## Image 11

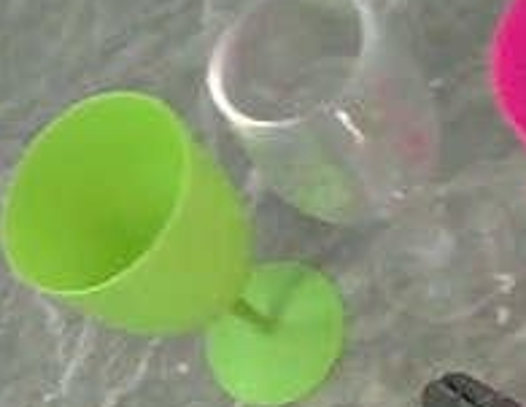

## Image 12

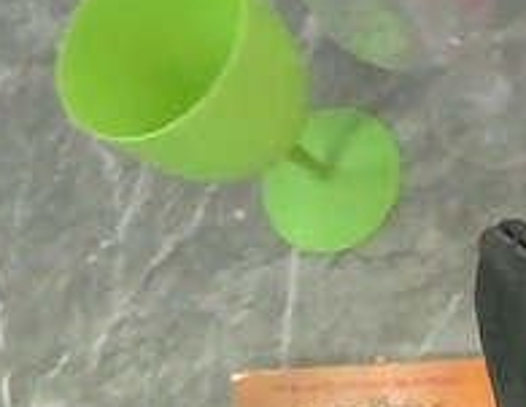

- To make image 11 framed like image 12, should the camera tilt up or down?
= down
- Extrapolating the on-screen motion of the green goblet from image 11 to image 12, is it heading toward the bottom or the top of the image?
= the top
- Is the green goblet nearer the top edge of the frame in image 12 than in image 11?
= yes
